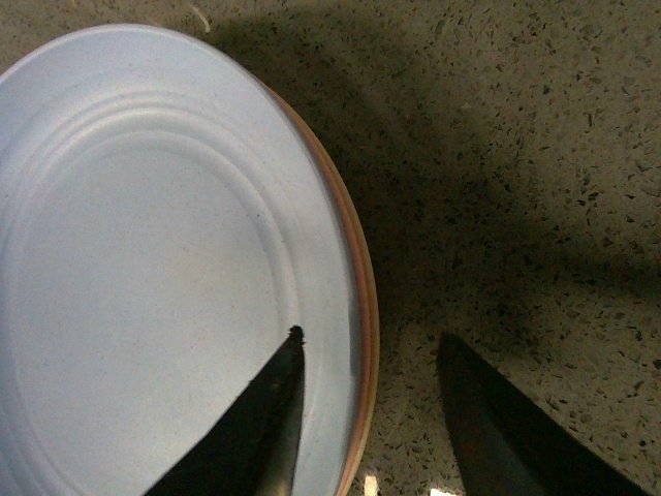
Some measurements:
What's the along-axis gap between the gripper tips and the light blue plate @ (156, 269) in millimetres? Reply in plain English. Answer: The axial distance from the jaws to the light blue plate @ (156, 269) is 63 mm.
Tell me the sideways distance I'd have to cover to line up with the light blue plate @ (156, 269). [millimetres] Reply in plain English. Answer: Compared with the fingertips, the light blue plate @ (156, 269) sits off to the side by 78 mm left.
